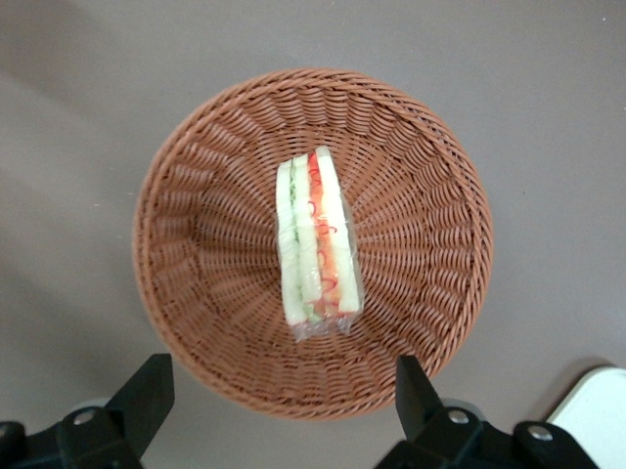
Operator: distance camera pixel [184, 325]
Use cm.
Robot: 33.4 centimeters
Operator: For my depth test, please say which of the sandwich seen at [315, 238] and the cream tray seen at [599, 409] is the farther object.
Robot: the cream tray
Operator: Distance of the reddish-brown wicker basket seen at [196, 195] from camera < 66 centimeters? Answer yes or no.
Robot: yes
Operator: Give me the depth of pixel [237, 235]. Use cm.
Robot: 34.7 centimeters
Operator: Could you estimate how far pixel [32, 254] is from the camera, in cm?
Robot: 36.9 centimeters
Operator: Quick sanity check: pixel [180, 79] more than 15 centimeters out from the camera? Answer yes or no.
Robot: yes
